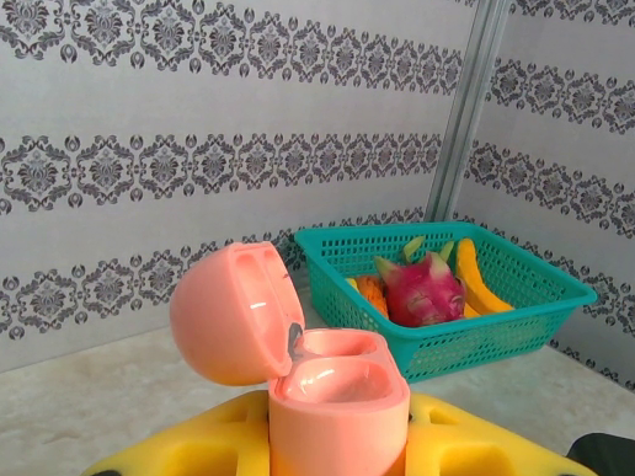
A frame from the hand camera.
Compute the depth of the pink charging case at <337, 438> in camera coordinates. [inches] Just the number.
2.6
What's the depth to the spot at pixel <400, 466> (inches)? Just the number.
2.7
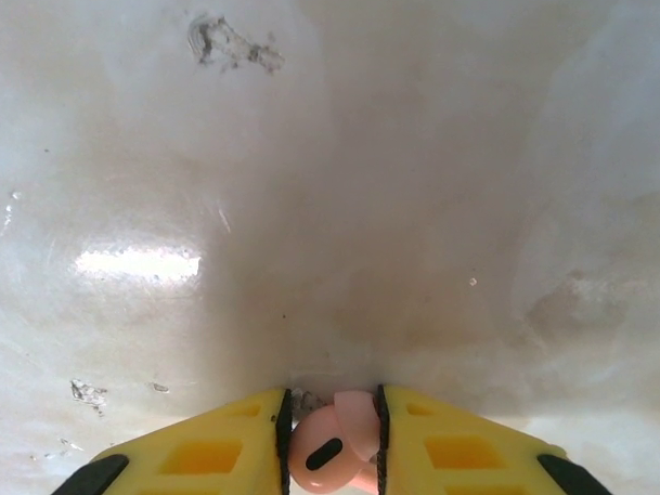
Compute the depth of the single pink earbud at <323, 455> in camera coordinates. [inches] Just the number.
3.4
What's the depth to the spot at pixel <330, 208> (inches)? Just the number.
2.9
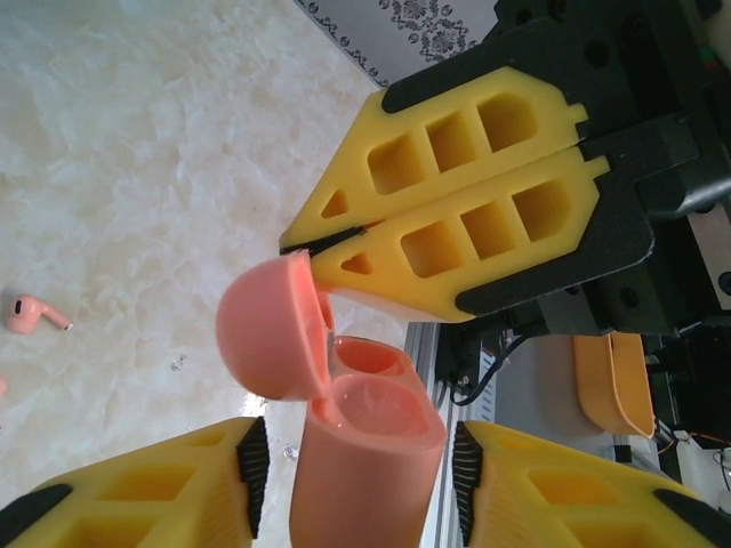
Compute the depth of the spot at pixel <565, 464> in camera coordinates. [inches] Just the number.
2.7
What's the depth to the pink charging case at <366, 480> (inches)? Just the number.
2.4
